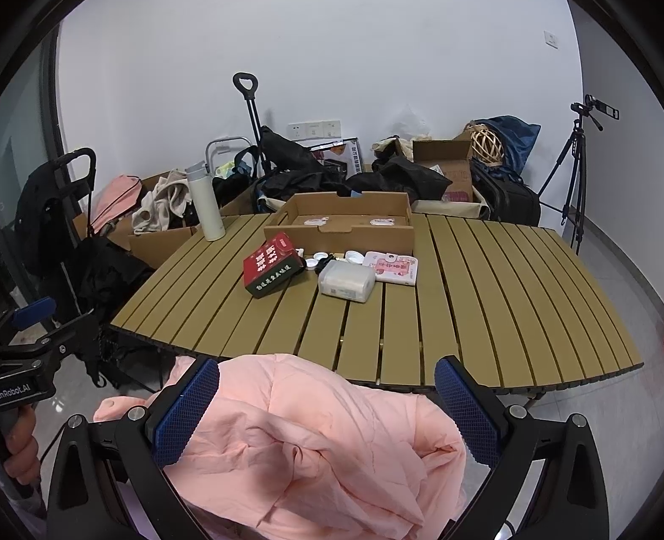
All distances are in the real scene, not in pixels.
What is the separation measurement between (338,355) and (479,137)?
1.040 m

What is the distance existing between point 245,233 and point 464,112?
104.7 centimetres

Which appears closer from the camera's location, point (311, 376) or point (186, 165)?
point (311, 376)

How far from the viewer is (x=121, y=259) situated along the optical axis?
716 millimetres

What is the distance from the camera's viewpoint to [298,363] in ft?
0.759

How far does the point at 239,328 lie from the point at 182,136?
1.309m

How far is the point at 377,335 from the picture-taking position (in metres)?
0.365

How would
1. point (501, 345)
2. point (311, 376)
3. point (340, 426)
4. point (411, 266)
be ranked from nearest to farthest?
point (340, 426) → point (311, 376) → point (501, 345) → point (411, 266)

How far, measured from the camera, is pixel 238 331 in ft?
1.276

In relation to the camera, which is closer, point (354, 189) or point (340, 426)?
point (340, 426)

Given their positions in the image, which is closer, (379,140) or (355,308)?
(355,308)

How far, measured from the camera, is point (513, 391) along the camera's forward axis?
0.258m

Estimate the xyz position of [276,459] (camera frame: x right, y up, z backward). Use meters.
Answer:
(-0.035, -0.120, -0.131)

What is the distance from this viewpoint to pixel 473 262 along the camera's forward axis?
0.491 m

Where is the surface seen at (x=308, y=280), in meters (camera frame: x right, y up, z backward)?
(-0.043, -0.019, -0.482)

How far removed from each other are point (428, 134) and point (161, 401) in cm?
122.3

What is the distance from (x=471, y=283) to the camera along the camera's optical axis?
437mm

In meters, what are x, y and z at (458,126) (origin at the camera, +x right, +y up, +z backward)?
(0.566, 0.645, -0.935)

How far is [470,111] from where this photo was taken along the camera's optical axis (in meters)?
0.879

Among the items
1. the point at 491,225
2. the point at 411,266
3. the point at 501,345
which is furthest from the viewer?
the point at 491,225

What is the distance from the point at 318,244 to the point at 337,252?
0.140 ft

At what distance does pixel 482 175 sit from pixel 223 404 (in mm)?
971

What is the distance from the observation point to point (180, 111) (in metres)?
1.049
